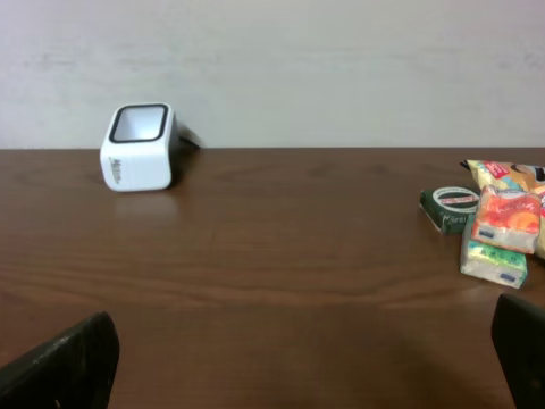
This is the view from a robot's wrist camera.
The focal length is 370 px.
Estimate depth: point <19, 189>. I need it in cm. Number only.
52.8
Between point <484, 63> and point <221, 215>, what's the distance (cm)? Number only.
43.1
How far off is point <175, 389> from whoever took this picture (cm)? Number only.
26.2
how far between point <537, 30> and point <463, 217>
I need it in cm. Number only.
32.1
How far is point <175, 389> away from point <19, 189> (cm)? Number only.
41.5
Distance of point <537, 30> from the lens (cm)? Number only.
48.3
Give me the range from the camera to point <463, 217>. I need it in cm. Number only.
38.1
